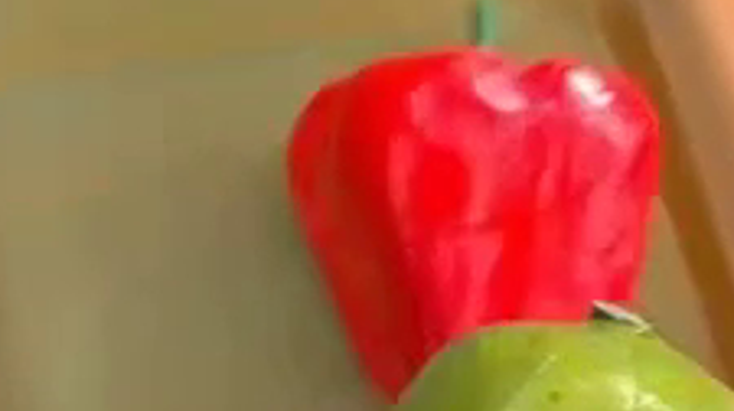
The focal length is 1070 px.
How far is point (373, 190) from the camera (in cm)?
18.8
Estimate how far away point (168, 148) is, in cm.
23.2
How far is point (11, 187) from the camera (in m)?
0.22
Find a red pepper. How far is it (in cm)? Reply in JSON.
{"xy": [471, 161], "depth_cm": 18.4}
